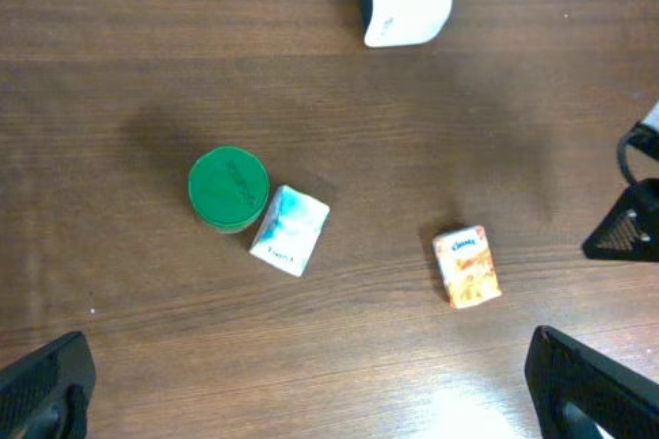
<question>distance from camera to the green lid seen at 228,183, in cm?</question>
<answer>36.3 cm</answer>
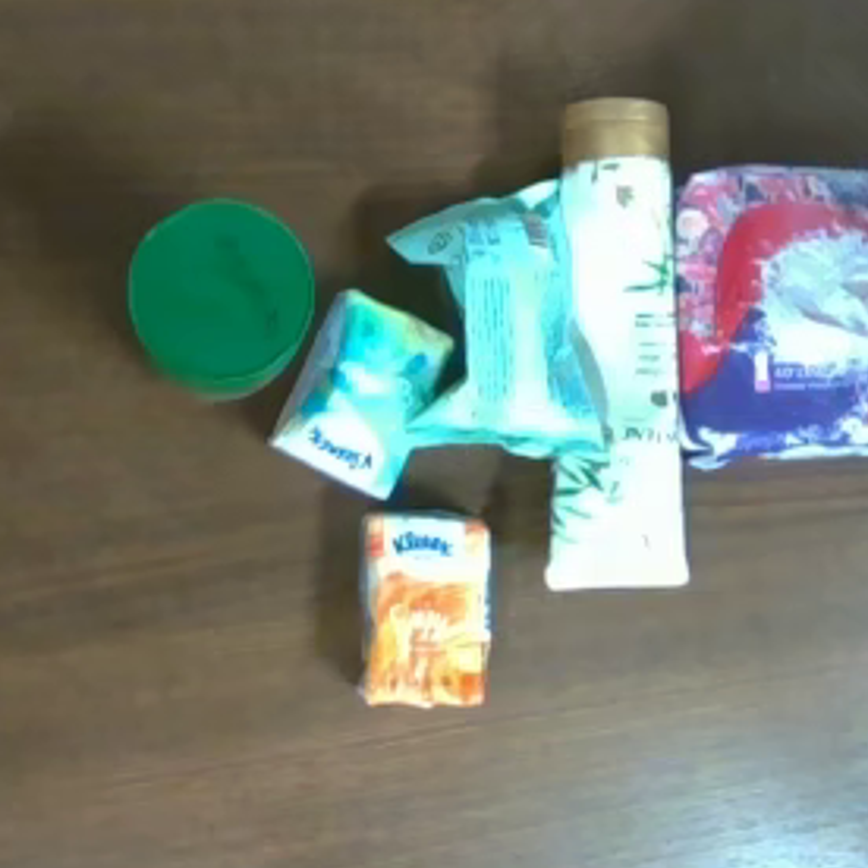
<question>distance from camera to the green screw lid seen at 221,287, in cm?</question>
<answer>36.2 cm</answer>
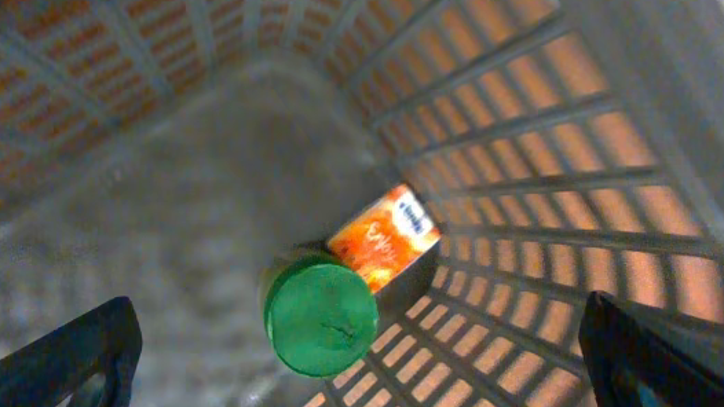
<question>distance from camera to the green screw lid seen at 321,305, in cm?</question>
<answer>26.0 cm</answer>
